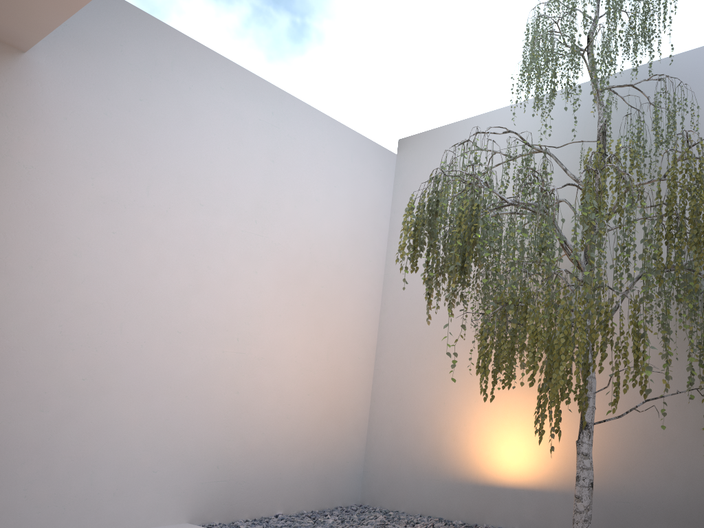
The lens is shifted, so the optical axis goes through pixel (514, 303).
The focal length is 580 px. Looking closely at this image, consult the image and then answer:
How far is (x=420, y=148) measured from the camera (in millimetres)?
5417

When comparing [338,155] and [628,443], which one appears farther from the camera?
[338,155]

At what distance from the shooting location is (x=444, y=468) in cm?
454

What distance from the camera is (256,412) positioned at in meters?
4.19

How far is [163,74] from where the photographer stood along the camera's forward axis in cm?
378

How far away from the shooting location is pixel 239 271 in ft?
13.6

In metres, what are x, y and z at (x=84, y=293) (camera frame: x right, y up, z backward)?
(-2.48, 0.06, -3.33)

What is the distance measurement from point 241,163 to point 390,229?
1.51 metres

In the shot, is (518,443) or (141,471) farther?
(518,443)

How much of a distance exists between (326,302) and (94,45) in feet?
7.39

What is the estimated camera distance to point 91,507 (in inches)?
130

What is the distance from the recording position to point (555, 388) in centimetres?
242

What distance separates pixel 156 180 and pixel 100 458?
1.73 m

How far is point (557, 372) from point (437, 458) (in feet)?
8.54

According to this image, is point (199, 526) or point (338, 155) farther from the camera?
point (338, 155)

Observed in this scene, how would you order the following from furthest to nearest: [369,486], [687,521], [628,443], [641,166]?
1. [369,486]
2. [641,166]
3. [628,443]
4. [687,521]

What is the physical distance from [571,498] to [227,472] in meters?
2.37

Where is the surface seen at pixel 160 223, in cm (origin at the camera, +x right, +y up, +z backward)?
(-228, 51, -371)

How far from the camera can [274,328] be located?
436 cm

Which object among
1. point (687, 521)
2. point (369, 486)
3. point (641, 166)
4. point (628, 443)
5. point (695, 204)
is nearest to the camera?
point (695, 204)

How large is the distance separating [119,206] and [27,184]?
449 millimetres

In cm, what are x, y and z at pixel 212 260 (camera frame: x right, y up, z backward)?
(-209, 29, -398)

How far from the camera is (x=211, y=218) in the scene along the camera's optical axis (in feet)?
13.1
